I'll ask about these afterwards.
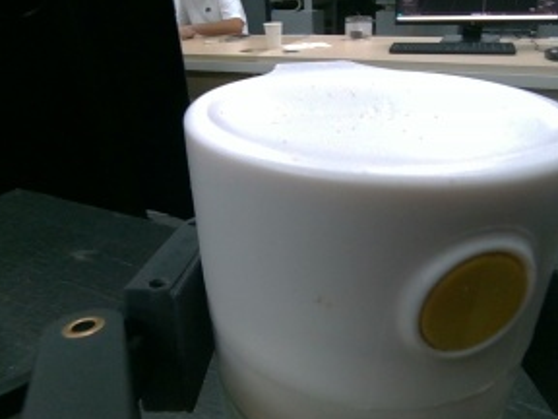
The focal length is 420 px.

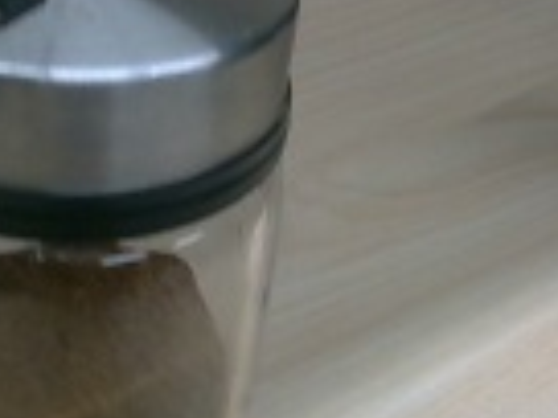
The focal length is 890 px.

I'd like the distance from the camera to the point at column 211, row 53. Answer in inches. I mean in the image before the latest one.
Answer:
67.5 inches
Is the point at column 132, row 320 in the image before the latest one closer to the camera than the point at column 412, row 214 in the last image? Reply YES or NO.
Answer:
YES
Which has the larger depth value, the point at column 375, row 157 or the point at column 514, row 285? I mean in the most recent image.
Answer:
the point at column 375, row 157
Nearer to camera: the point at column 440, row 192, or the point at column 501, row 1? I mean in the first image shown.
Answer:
the point at column 440, row 192
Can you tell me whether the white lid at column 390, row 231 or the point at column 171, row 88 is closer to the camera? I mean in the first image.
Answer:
the white lid at column 390, row 231
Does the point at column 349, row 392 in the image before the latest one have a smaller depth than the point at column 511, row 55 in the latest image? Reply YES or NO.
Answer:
YES
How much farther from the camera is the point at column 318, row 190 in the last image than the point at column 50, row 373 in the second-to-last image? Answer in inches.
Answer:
9.1 inches
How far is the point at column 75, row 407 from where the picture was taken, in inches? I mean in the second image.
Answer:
5.0 inches
